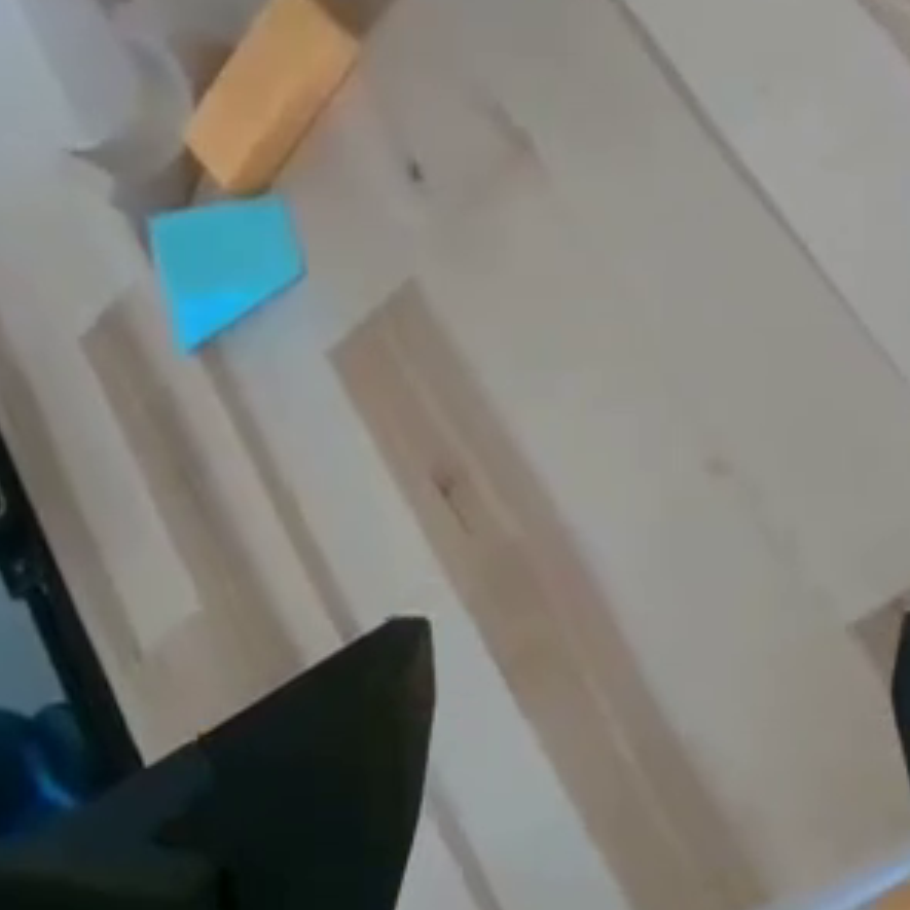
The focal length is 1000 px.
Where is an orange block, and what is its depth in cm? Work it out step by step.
Pixel: (285, 72)
Edge pixels: (213, 177), (324, 10)
Span in the image = √((324 - 213)² + (177 - 10)²) = 201 px
Physical span ≈ 6.2 cm
Depth = focal length · physical span / span in the image = 1000 · 6.2 / 201 = 30.8 cm
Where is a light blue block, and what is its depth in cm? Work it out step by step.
Pixel: (223, 242)
Edge pixels: (164, 285), (301, 248)
Span in the image = √((301 - 164)² + (285 - 248)²) = 142 px
Physical span ≈ 4.3 cm
Depth = focal length · physical span / span in the image = 1000 · 4.3 / 142 = 30.3 cm
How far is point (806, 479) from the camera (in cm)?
24.6
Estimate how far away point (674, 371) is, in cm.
26.1
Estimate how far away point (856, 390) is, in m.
0.241
